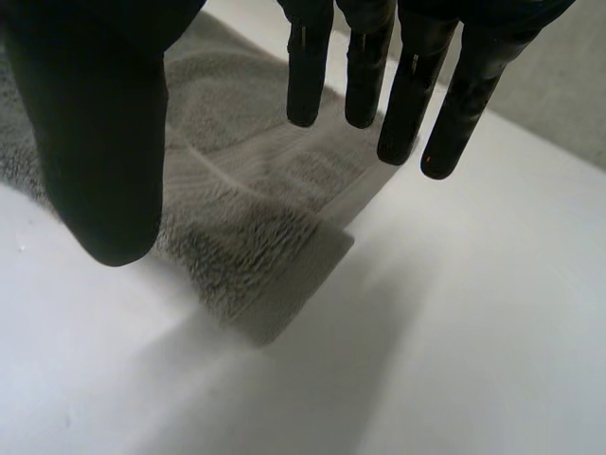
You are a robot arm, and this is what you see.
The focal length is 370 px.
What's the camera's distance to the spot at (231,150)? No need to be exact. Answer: Maybe 29 cm.
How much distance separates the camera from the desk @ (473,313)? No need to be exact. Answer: 24 cm or so.
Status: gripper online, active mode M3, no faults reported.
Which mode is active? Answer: The active mode is M3.
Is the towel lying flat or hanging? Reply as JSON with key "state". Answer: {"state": "lying flat"}
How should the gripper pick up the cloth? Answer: Pinch the cloth firmly near its corner and lift it slowly.
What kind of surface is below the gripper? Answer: A smooth white surface
